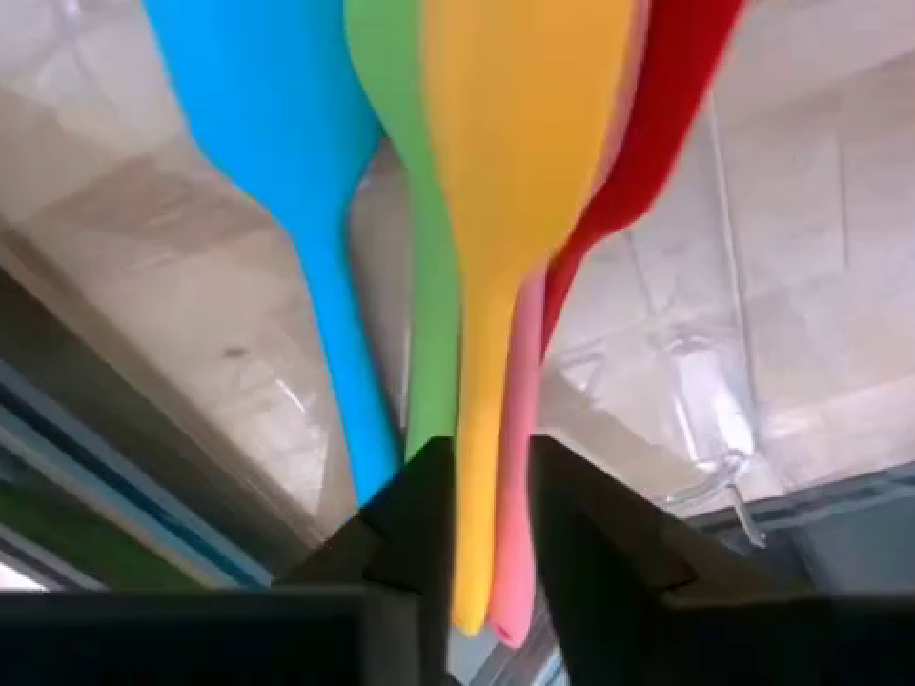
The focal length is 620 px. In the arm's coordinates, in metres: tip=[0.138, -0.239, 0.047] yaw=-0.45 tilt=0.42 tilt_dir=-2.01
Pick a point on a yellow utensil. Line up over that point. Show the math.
Yellow utensil: at (523, 56)
Going straight down, the gripper lands at: (481, 406)
Error right in the picture ≈ 0.002 m
Error up in the picture ≈ 0.062 m
Picture right, in the arm's axes = (cos(yaw), sin(yaw)) = (cos(-0.45), sin(-0.45)) = (0.900, -0.435)
Picture up, in the arm's axes = (-sin(yaw), cos(yaw)) = (0.435, 0.900)
Move = error right × picture right + error up × picture up = 0.002 × (0.900, -0.435) + 0.062 × (0.435, 0.900) = (0.029, 0.055) m
Target = tip + move = (0.138, -0.239) + (0.029, 0.055) = (0.167, -0.184) m
Distance to move = √(0.029² + 0.055²) = 0.062 m
Already lined up (within 0.02 m)? 0.062 ≥ 0.02, so no
